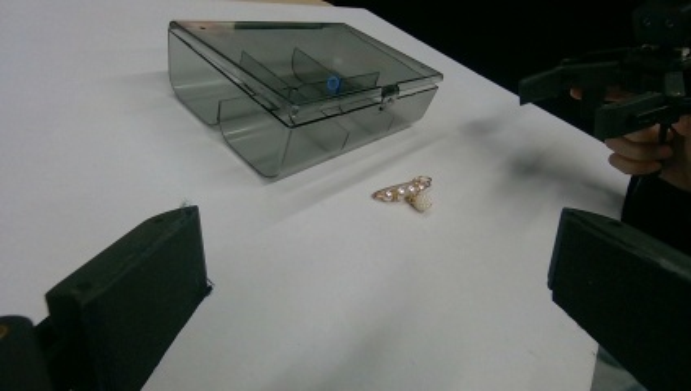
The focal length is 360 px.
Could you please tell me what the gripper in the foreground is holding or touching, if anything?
The gripper in the foreground is open and isn't holding anything.
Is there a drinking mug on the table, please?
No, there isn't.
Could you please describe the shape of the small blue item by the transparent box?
Ring-shaped
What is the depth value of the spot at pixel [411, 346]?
16.9 cm
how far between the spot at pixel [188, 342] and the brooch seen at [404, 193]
16.6 cm
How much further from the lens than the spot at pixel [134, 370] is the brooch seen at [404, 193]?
19.1 cm
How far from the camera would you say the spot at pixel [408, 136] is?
32.6 cm
